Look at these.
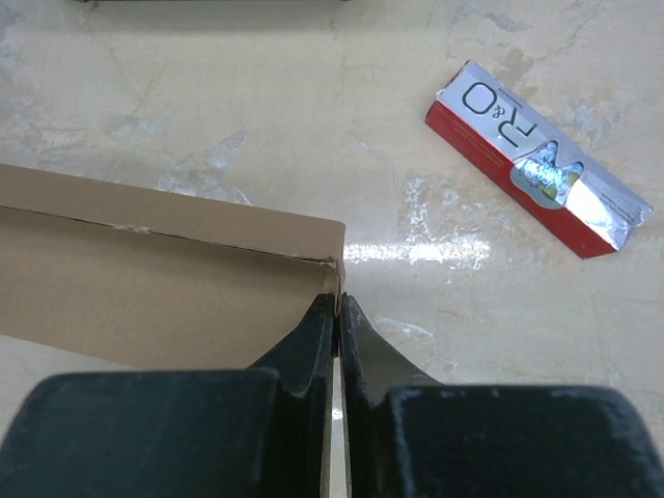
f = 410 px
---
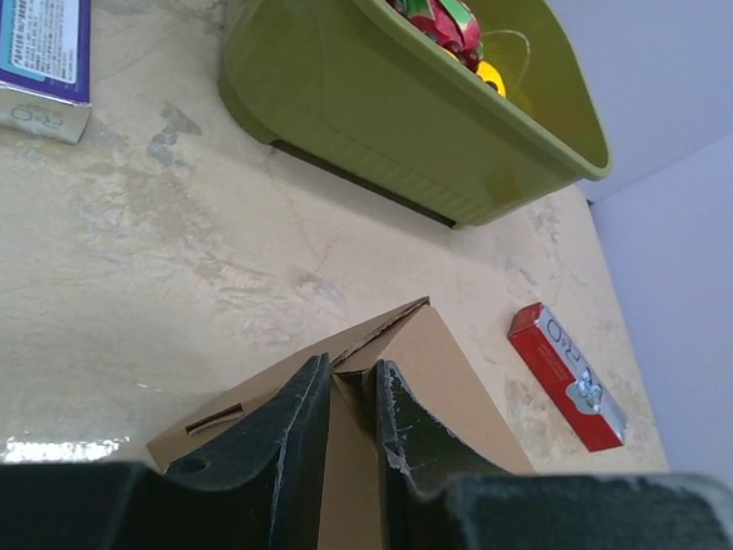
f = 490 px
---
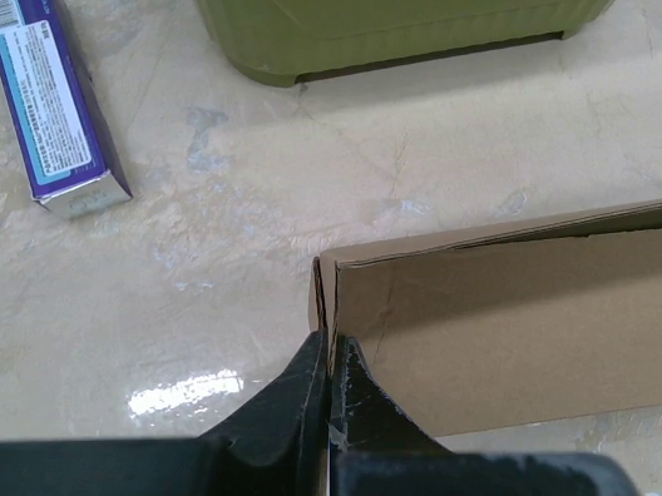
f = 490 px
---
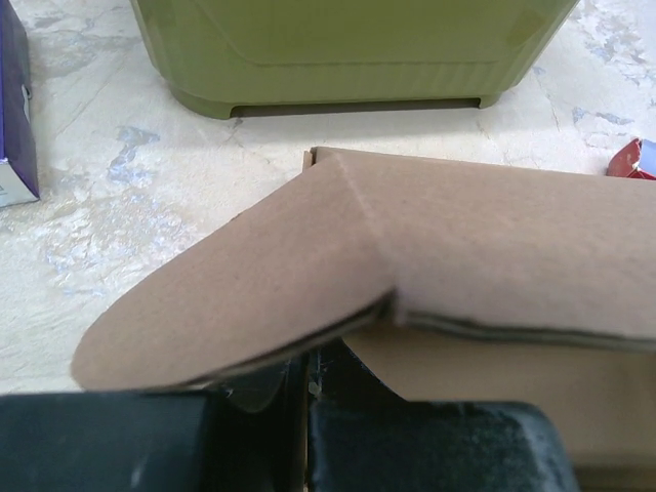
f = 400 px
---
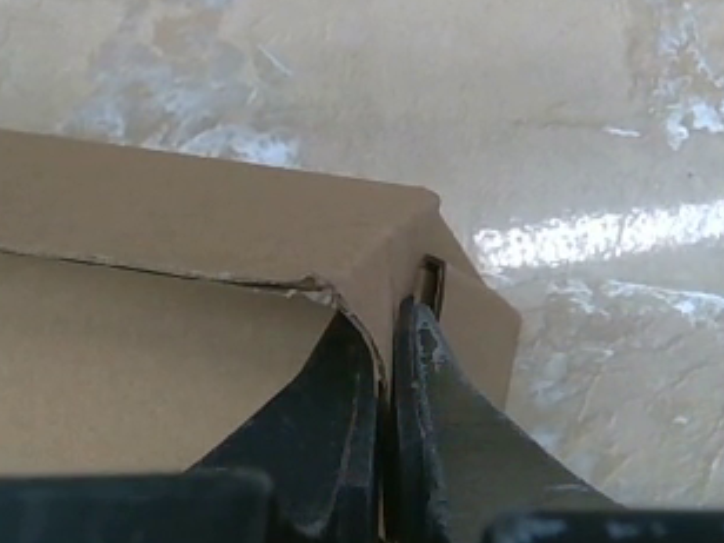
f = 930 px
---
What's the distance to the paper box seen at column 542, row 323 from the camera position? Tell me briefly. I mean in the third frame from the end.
It's 0.160 m away.

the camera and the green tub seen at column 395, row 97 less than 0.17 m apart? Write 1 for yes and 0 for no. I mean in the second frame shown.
0

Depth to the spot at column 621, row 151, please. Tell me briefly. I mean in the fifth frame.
It's 0.324 m away.

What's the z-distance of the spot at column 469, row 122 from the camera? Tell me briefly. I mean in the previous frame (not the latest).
Close to 0.376 m.

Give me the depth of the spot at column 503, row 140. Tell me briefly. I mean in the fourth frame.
I'd say 0.371 m.

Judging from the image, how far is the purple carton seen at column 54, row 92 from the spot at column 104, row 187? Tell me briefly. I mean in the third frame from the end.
approx 0.075 m

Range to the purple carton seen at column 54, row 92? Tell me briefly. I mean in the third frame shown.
Looks like 0.341 m.

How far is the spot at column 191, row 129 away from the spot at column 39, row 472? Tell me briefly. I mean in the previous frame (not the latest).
approx 0.327 m

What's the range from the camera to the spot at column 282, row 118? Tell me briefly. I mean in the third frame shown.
Looks like 0.385 m.

